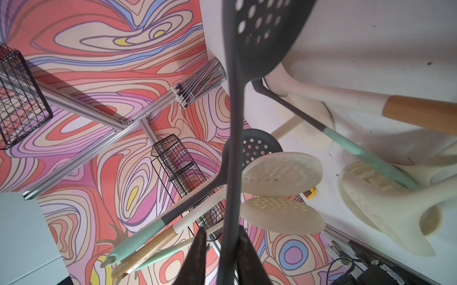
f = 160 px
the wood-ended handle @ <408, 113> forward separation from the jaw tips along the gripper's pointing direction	5.1 centimeters.
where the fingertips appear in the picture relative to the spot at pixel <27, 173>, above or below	Below.
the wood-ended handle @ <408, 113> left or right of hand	Right.
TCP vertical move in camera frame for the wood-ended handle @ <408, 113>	Up.
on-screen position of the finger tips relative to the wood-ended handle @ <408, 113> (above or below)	Below.
